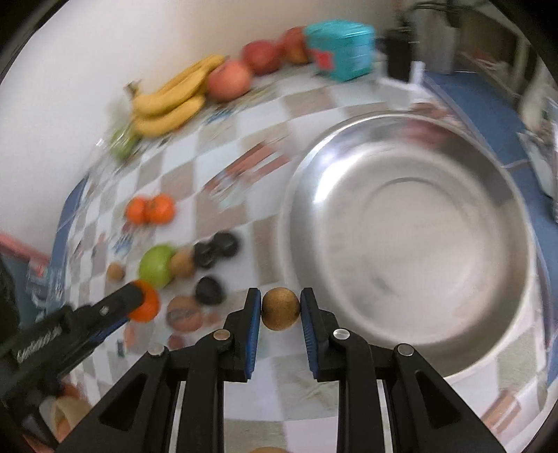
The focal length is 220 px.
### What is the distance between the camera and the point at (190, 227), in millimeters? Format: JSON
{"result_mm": 226}

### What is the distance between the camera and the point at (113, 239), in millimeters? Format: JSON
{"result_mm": 278}

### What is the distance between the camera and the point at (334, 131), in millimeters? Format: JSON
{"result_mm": 169}

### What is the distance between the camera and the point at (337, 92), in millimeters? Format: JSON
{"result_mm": 232}

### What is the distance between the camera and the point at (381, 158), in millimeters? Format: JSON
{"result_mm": 180}

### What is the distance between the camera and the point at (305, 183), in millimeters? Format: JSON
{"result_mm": 172}

